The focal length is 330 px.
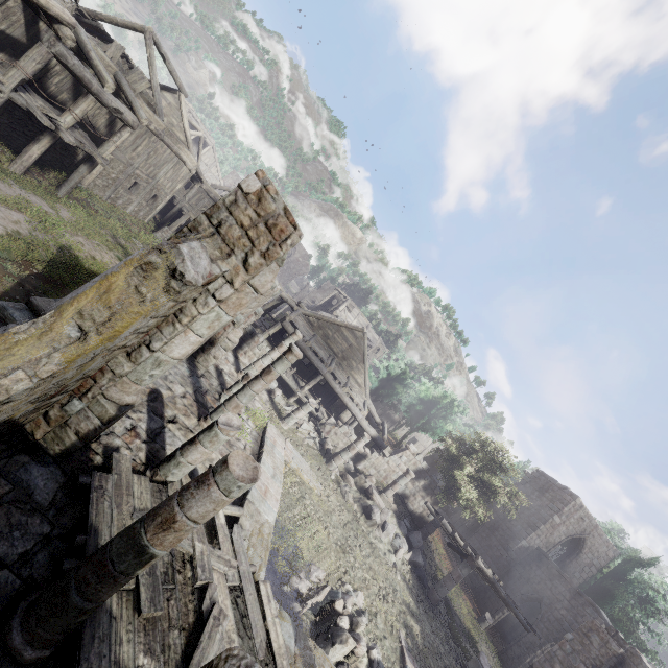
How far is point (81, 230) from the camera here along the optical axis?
14656mm

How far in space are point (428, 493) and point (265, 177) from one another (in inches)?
886

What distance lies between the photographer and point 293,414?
18.2 m

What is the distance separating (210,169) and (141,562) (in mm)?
59720

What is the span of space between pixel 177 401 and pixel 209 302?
6331mm

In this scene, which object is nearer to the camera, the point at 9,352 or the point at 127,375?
the point at 9,352

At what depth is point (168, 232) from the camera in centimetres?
2481

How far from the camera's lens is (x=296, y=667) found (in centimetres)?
696

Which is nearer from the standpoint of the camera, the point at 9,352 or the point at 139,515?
the point at 9,352

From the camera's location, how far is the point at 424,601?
51.5ft

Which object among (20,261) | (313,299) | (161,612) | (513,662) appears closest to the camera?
(161,612)

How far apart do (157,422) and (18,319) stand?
3953mm

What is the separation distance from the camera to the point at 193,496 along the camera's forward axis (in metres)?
3.95

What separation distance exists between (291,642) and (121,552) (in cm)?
574

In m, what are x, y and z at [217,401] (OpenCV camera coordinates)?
(-4.67, 2.70, 13.40)

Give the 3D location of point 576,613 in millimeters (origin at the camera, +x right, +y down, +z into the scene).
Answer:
(14497, 16680, 19953)

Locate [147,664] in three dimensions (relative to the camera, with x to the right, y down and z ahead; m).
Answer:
(-2.60, 4.60, 4.65)

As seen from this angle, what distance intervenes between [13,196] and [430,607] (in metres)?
24.1

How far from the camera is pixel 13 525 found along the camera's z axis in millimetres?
4715

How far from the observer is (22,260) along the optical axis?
10094 mm

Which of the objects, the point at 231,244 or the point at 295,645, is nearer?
the point at 231,244

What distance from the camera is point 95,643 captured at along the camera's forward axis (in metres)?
4.33

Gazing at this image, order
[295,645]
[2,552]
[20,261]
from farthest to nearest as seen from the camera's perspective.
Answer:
1. [20,261]
2. [295,645]
3. [2,552]
